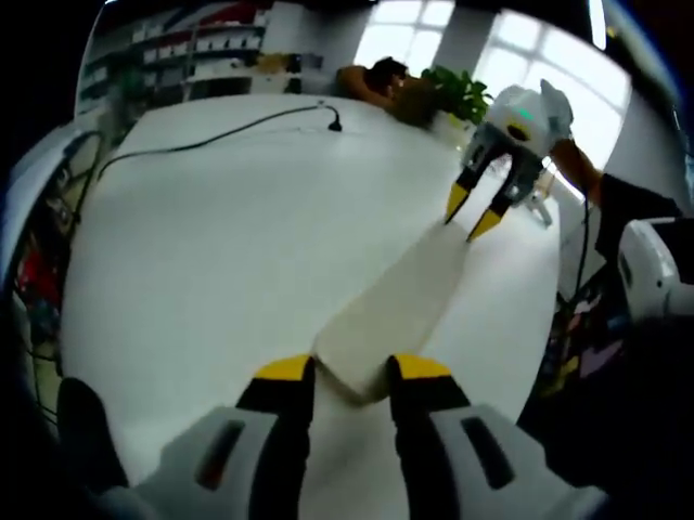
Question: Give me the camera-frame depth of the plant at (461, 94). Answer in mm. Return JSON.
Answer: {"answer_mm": 716}

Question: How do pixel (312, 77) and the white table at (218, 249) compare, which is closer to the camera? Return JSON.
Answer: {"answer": "white table at (218, 249)"}

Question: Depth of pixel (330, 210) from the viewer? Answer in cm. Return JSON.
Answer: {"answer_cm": 25.8}

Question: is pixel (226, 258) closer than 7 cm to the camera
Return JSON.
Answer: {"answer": false}

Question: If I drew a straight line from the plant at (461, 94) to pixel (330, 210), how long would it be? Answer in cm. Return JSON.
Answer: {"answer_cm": 93.8}

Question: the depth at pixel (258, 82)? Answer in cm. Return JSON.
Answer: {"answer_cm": 182.4}

